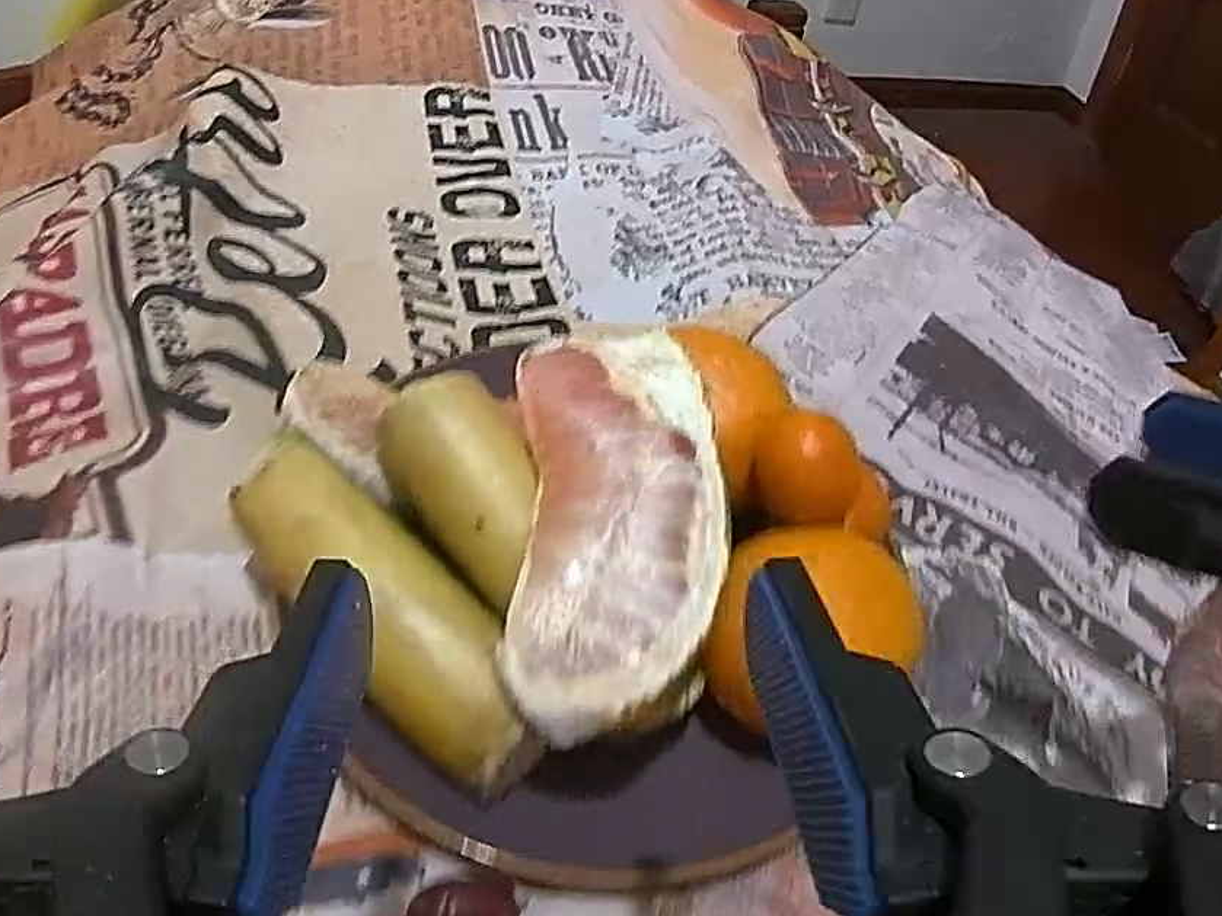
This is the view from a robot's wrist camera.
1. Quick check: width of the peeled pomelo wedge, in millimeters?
50 mm
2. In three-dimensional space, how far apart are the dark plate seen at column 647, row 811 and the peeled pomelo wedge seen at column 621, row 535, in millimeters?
77 mm
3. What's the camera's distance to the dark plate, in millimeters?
213 mm
